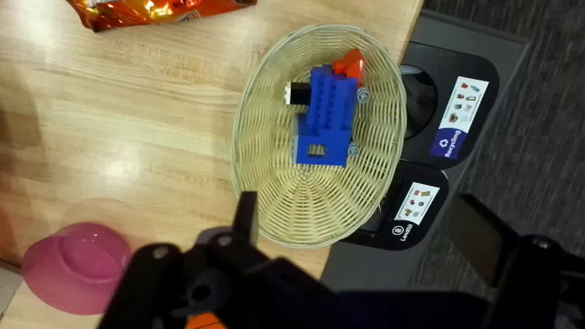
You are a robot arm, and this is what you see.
Is the pink bowl near 79,277 less than 90 cm out from the lens?
yes
How much extra depth does the surface at 158,30 have over the surface at 188,266? Use centimetres.
23.7 cm
how far away is the surface at 89,174 from the camera in this shot
Use centimetres.
40.6 cm
